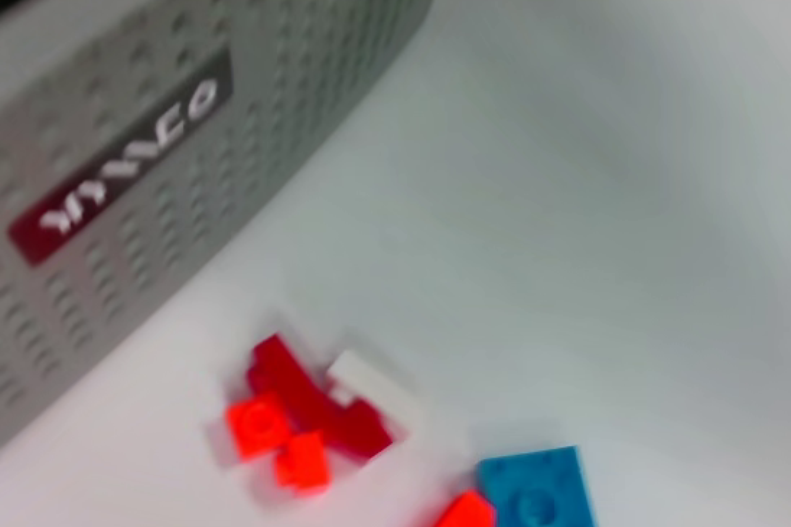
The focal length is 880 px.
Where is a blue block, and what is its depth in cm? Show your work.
Location: (537, 493)
Edge pixels: (497, 516), (587, 494)
Size in pixels = √((587 − 497)² + (516 − 494)²) = 93 px
Real size ≈ 2.9 cm
Distance from the camera = focal length × real size ÷ size in pixels = 880 × 2.9 ÷ 93 = 27.4 cm
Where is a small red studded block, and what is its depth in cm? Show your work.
Location: (257, 422)
Edge pixels: (233, 436), (284, 415)
Size in pixels = √((284 − 233)² + (436 − 415)²) = 55 px
Real size ≈ 1.5 cm
Distance from the camera = focal length × real size ÷ size in pixels = 880 × 1.5 ÷ 55 = 24.0 cm
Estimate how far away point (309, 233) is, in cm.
28.9
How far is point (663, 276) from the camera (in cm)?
31.4
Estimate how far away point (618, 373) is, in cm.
29.4
